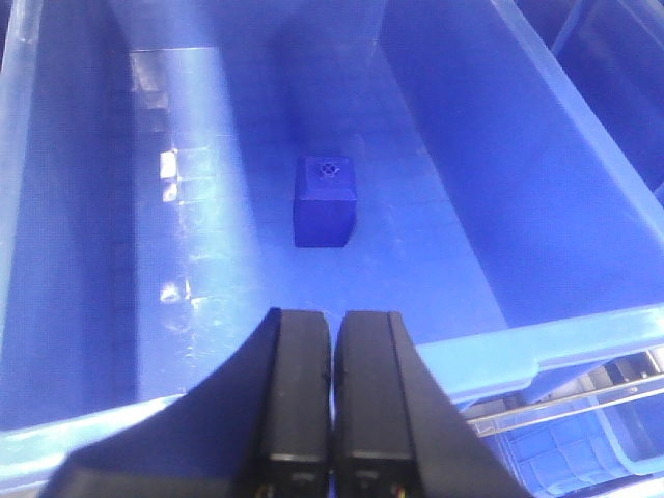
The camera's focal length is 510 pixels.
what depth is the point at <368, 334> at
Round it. 11 centimetres
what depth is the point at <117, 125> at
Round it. 49 centimetres
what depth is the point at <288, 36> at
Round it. 59 centimetres
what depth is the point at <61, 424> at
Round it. 19 centimetres
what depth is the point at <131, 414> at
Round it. 20 centimetres
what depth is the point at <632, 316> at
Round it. 25 centimetres
